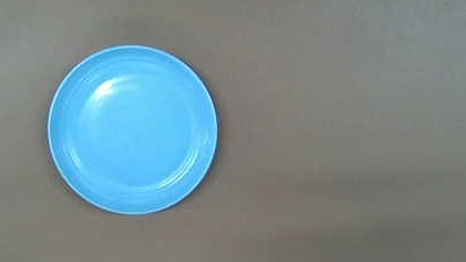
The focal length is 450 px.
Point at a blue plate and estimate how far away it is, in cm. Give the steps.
Pixel: (131, 121)
Opposite edges: (48, 129), (216, 129)
Apparent size = 216 - 48 = 168 px
Real size ~ 20.2 cm
Depth = focal length * real size / apparent size = 450 * 20.2 / 168 = 54.1 cm
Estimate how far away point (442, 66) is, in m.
0.540
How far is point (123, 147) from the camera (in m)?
0.553
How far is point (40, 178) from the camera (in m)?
0.565
